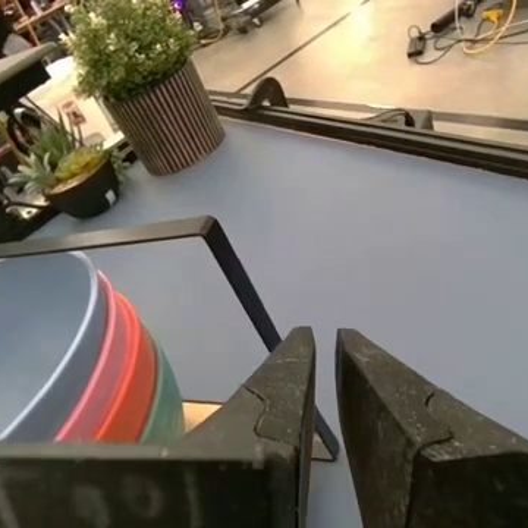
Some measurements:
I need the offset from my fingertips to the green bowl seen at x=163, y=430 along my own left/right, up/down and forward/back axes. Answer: 6.2 cm to the left / 8.2 cm down / 7.0 cm forward
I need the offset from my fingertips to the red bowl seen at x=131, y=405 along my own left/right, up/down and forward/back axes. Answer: 7.0 cm to the left / 6.0 cm down / 5.8 cm forward
